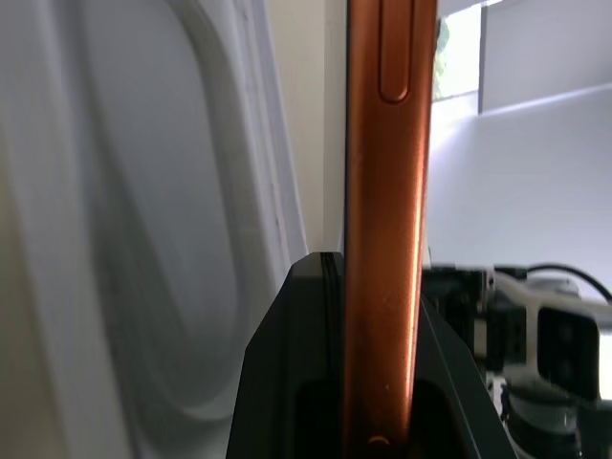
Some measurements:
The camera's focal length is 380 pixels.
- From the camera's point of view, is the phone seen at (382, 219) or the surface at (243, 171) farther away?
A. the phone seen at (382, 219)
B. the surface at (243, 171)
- B. the surface at (243, 171)
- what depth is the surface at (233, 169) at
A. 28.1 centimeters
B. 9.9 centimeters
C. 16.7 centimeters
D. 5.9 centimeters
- C. 16.7 centimeters
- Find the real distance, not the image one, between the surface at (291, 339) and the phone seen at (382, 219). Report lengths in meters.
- 0.027 meters.
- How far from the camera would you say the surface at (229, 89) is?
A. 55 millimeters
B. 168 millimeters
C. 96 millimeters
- B. 168 millimeters
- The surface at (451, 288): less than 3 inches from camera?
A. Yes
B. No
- B. No
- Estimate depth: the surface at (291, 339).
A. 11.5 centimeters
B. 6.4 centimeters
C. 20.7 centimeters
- B. 6.4 centimeters
